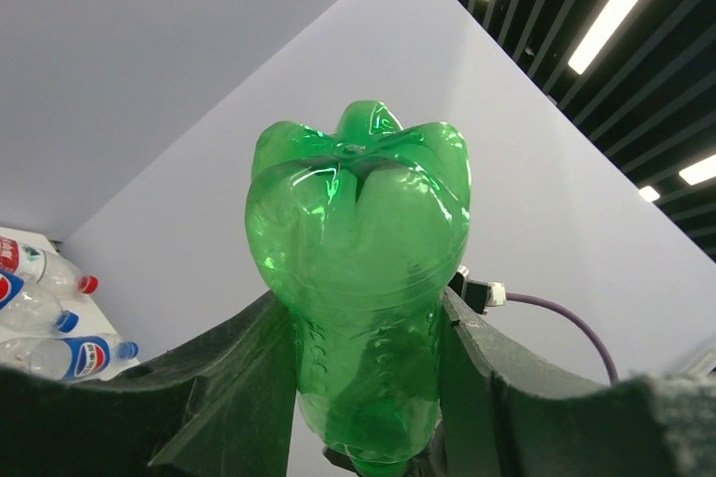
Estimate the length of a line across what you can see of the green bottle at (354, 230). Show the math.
Actual size ≈ 10.3 cm
Edge pixels: (321, 437), (375, 102)
Apparent size = √((375 − 321)² + (437 − 102)²) = 339 px
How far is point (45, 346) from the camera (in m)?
0.555
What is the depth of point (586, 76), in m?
2.857
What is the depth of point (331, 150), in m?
0.105
